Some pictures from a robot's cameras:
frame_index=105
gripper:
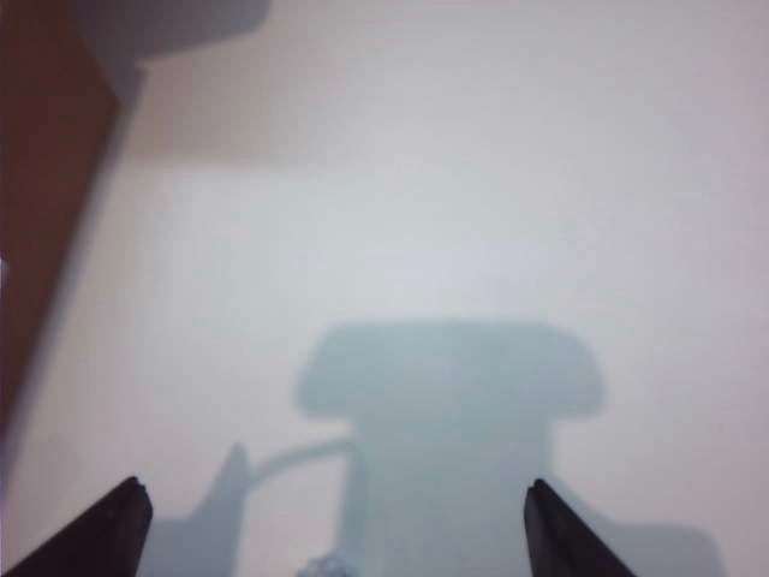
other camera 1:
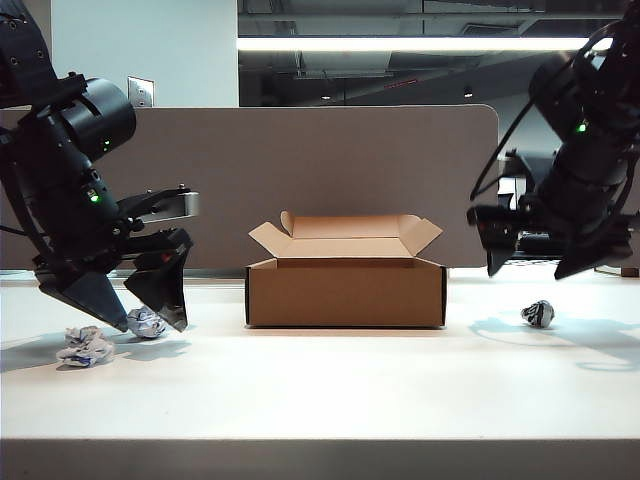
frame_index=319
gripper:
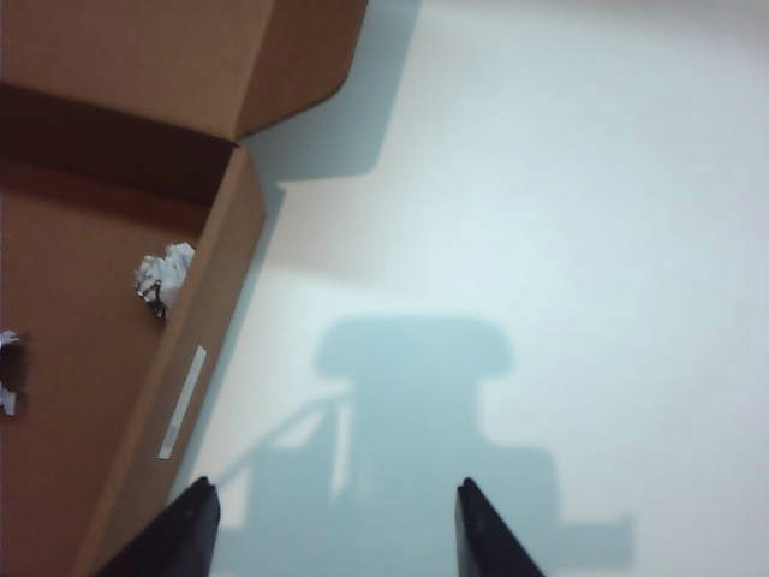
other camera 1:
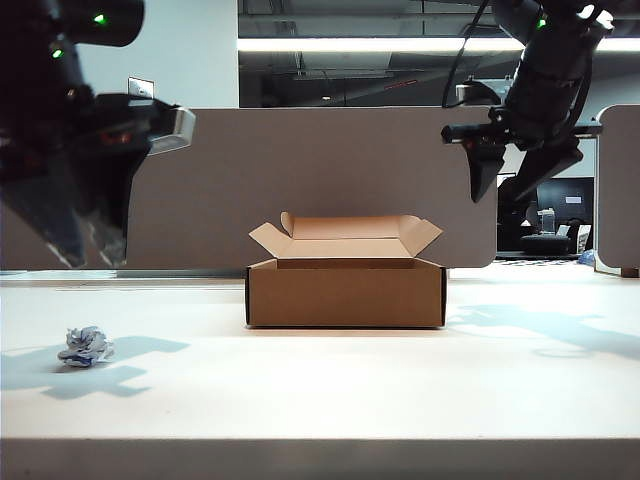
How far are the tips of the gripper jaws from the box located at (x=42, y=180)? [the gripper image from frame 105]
It's 13.0 cm.
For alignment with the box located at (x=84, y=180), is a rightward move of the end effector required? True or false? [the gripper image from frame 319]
false
